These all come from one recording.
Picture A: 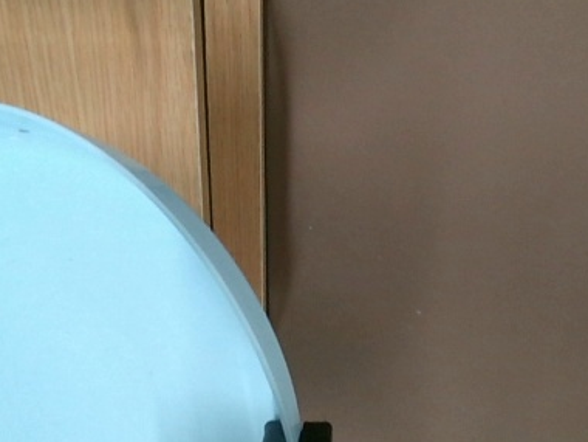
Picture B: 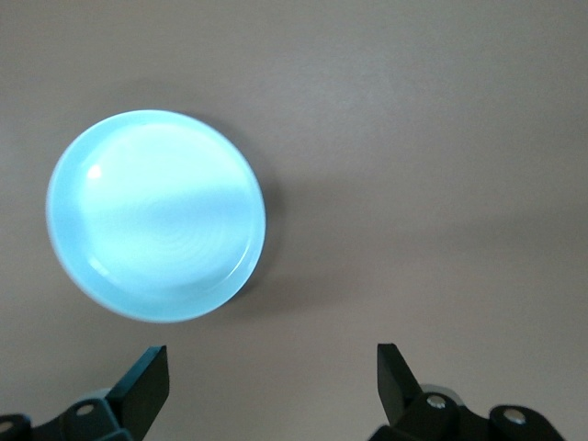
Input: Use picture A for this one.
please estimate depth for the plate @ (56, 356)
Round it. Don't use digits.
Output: Nineteen centimetres.
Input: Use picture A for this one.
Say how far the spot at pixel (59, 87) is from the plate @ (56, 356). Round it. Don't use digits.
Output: Thirteen centimetres.
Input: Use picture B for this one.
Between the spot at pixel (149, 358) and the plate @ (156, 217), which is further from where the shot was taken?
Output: The plate @ (156, 217).
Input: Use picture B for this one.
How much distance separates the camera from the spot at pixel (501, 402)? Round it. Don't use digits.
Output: Thirty-seven centimetres.
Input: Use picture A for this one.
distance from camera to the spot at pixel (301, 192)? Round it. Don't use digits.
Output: Forty-four centimetres.
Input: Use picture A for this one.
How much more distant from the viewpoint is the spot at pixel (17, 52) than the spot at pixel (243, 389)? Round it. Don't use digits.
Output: Eleven centimetres.
